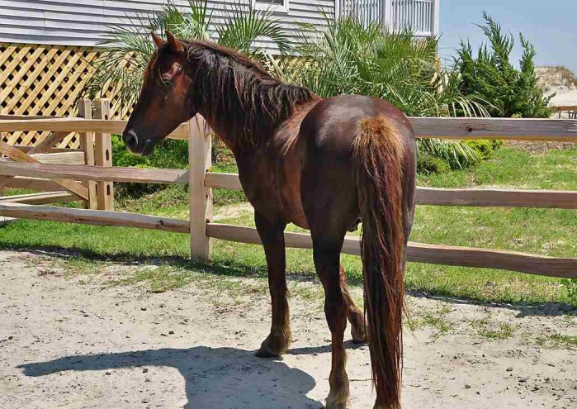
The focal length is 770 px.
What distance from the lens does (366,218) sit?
3391 mm

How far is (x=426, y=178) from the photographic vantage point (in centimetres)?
1120

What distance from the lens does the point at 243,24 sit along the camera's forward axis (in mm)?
11823

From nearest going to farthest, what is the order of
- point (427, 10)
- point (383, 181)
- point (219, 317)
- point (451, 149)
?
1. point (383, 181)
2. point (219, 317)
3. point (451, 149)
4. point (427, 10)

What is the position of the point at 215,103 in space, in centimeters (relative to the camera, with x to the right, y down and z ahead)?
(-44, -60, 463)

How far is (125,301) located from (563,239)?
14.6ft

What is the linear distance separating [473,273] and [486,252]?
1010 millimetres

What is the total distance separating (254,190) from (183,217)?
4.95m

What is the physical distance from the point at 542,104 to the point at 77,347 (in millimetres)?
13896

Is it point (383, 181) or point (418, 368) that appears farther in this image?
point (418, 368)

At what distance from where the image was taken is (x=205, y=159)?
6840 mm

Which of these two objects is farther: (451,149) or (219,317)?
(451,149)

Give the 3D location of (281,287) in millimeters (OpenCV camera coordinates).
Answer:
(-45, 498, 4672)

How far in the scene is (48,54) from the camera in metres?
13.3

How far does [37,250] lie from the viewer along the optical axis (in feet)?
25.6

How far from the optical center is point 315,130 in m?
3.72

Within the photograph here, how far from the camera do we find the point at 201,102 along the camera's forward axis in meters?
4.67

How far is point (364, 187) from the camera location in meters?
3.40

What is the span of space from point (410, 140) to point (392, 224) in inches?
22.5

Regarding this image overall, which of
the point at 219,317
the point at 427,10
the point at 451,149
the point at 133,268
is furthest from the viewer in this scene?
the point at 427,10

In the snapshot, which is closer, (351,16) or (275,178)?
(275,178)

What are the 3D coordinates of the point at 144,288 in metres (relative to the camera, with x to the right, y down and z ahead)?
(-1.16, 0.68, 6.28)

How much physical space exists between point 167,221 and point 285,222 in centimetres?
282
